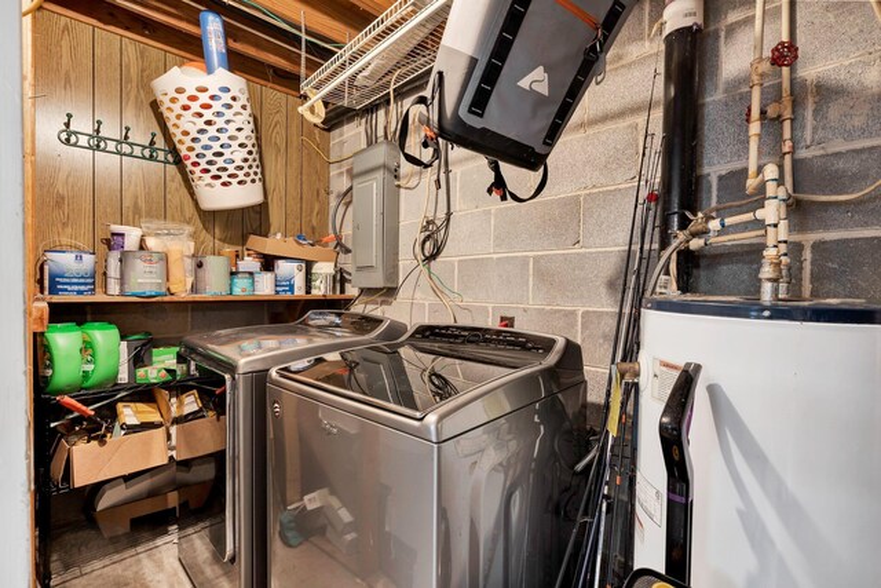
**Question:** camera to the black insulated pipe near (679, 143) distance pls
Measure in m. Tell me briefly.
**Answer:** I'd say 1.21 metres.

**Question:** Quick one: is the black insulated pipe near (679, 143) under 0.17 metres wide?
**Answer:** Yes

